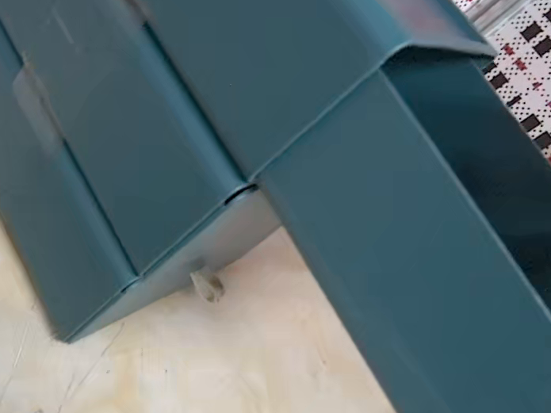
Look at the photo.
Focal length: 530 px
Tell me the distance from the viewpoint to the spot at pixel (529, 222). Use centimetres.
Looks like 34.8 centimetres.
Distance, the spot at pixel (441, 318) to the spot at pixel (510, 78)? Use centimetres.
Approximately 76.8 centimetres.
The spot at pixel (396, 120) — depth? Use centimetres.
Roughly 18.3 centimetres.
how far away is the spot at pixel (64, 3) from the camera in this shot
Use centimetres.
Depth: 23.3 centimetres.
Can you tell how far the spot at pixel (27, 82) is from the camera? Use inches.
Somewhere near 10.0 inches.
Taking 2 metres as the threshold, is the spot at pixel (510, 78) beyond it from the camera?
No.
